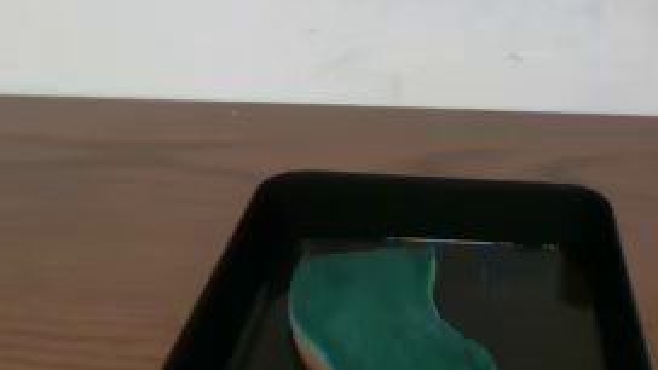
* **camera range to pixel [366, 279] (m):** 0.361
* **d(pixel [322, 122], pixel [114, 76]) (m):** 0.183
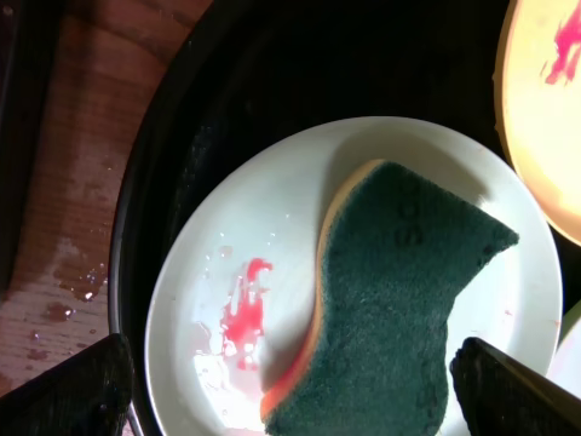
* **camera range to pixel [74, 237] (m):** 0.158
* **d(pixel [155, 365], pixel [75, 384]) (m):** 0.086
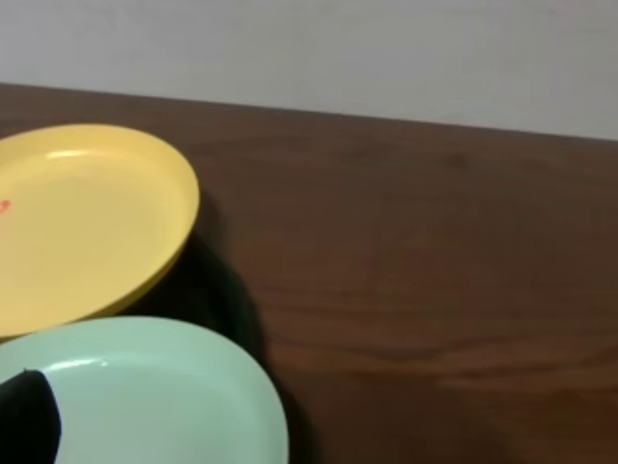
* **camera range to pixel [505, 180] (m):** 0.511
* **d(pixel [125, 349], pixel [162, 429]) (m):** 0.046
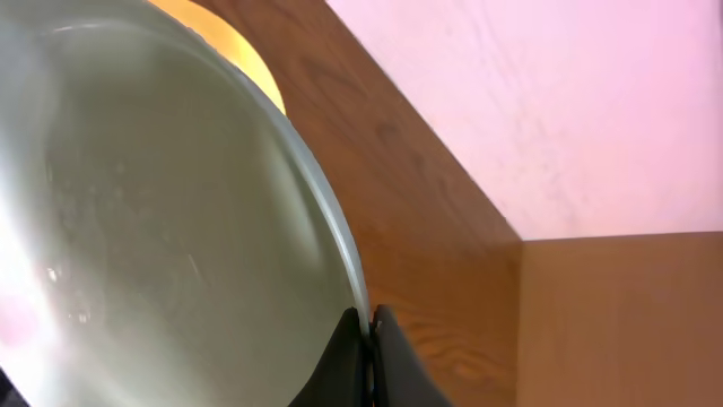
* **camera range to pixel [346, 79] (m):** 0.478
* **d(pixel [440, 163], pixel [346, 79]) (m):** 0.244
